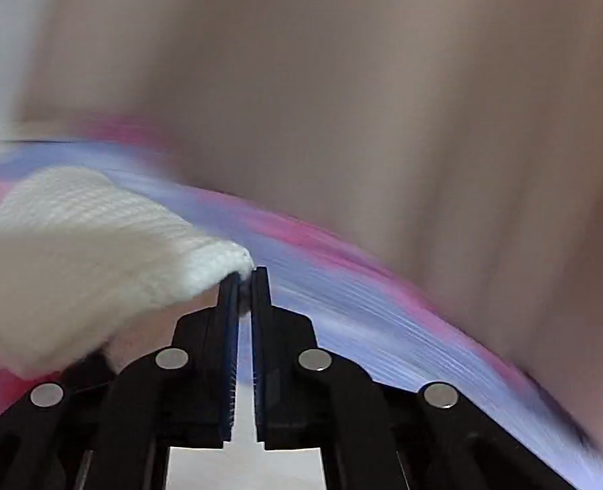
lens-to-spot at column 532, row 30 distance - 287 mm
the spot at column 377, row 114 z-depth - 398 mm
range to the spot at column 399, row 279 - 527 mm
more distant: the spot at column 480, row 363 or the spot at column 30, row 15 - The spot at column 480, row 363
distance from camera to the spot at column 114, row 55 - 345 mm
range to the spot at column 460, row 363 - 477 mm
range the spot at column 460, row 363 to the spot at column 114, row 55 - 534 mm
